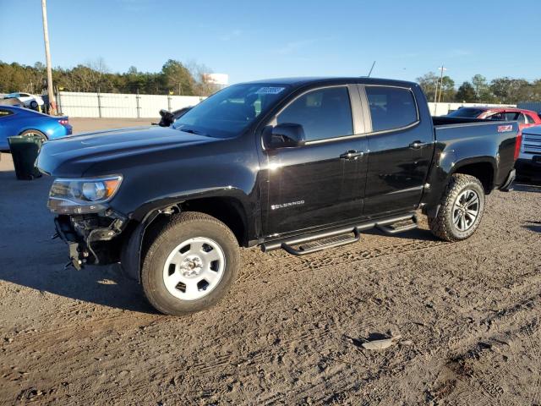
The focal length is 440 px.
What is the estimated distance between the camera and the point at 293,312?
3678mm

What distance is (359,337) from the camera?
3.29 m

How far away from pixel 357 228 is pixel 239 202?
4.75 ft

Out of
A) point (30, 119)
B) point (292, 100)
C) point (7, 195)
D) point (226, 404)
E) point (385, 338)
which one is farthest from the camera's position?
point (30, 119)

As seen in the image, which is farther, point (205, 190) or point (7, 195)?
point (7, 195)

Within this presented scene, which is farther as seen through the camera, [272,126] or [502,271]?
[502,271]

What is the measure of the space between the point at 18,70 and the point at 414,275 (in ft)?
223

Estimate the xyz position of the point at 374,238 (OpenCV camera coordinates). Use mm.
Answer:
(1364, 458, 5695)

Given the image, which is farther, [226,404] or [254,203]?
[254,203]

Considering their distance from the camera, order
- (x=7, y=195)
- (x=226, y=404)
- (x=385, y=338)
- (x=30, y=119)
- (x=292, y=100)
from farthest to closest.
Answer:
1. (x=30, y=119)
2. (x=7, y=195)
3. (x=292, y=100)
4. (x=385, y=338)
5. (x=226, y=404)

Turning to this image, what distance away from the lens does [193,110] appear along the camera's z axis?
4922 mm

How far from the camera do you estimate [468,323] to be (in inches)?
138

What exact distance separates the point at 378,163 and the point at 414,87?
1233mm

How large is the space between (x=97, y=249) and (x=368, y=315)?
2239 millimetres

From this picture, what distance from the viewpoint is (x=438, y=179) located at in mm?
5070

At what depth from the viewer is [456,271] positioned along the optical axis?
4.59 m

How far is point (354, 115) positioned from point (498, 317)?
2242mm

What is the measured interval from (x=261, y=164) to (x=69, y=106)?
3797 centimetres

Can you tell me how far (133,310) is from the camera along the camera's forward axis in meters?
3.69

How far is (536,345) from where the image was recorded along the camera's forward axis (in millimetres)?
3195

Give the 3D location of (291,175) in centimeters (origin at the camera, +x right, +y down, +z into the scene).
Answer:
(19, -25, 391)

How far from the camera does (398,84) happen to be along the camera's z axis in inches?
193

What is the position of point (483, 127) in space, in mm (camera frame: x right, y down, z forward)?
(2639, -939, 5410)
